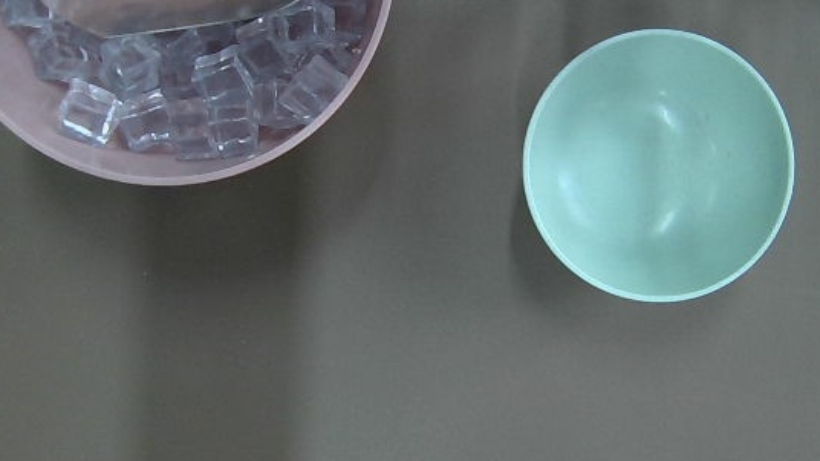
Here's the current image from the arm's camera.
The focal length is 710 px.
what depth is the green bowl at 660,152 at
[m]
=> 0.399m.
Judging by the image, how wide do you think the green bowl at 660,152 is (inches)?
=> 5.3in.
